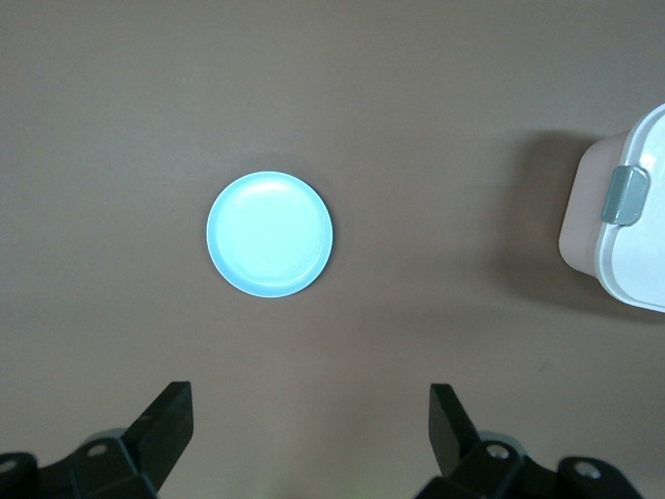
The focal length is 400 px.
To fit around the blue plate, the fingers should spread 18.4 centimeters.
The distance from the camera to the blue plate is 60.3 centimeters.
